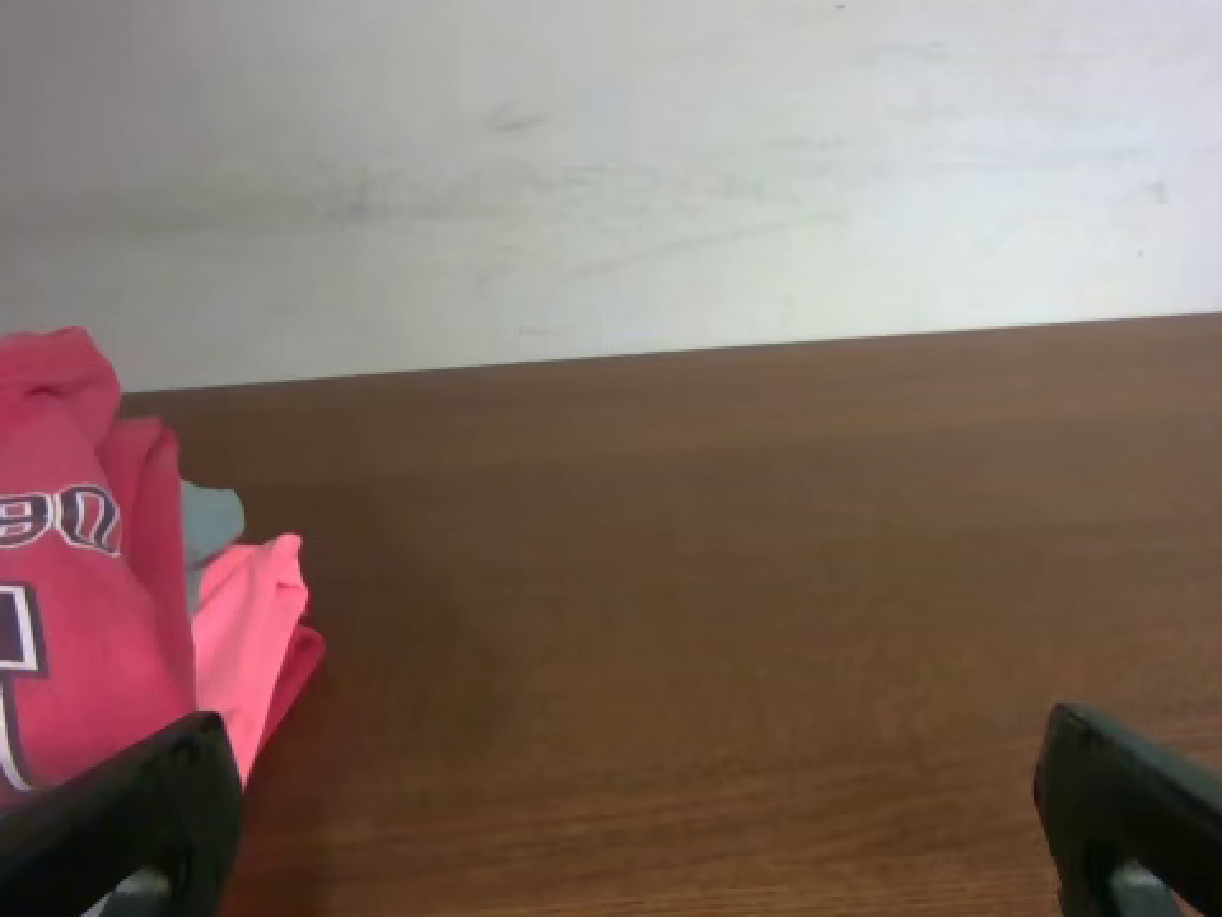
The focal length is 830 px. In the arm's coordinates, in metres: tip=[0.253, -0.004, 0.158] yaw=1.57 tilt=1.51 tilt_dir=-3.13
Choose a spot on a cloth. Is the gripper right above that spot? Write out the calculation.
Cloth: pixel (11, 650)
Going straight down, the gripper lands: below the picture
Gap right in the picture ≈ -0.155 m
Gap up in the picture ≈ 0.081 m
Picture right, in the arm's axes = (cos(yaw), sin(yaw)) = (cos(1.57), sin(1.57)) = (0.001, 1.000)
Picture up, in the arm's axes = (-sin(yaw), cos(yaw)) = (-1.000, 0.001)
Move = gap right · picture right + gap up · picture up = -0.155 · (0.001, 1.000) + 0.081 · (-1.000, 0.001) = (-0.081, -0.155) m
Goal = tip + move = (0.253, -0.004) + (-0.081, -0.155) = (0.172, -0.159) m
Length of the move = √((-0.081)² + (-0.155)²) = 0.175 m
Lined up (within 0.02 m)? 0.175 ≥ 0.02, so no
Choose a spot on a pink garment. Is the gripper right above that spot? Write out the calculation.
Pink garment: pixel (260, 653)
Going straight down, the gripper lands: below the picture
Gap right in the picture ≈ -0.156 m
Gap up in the picture ≈ 0.174 m
Picture right, in the arm's axes = (cos(yaw), sin(yaw)) = (cos(1.57), sin(1.57)) = (0.001, 1.000)
Picture up, in the arm's axes = (-sin(yaw), cos(yaw)) = (-1.000, 0.001)
Move = gap right · picture right + gap up · picture up = -0.156 · (0.001, 1.000) + 0.174 · (-1.000, 0.001) = (-0.174, -0.156) m
Goal = tip + move = (0.253, -0.004) + (-0.174, -0.156) = (0.079, -0.160) m
Length of the move = √((-0.174)² + (-0.156)²) = 0.234 m
Lined up (within 0.02 m)? 0.234 ≥ 0.02, so no
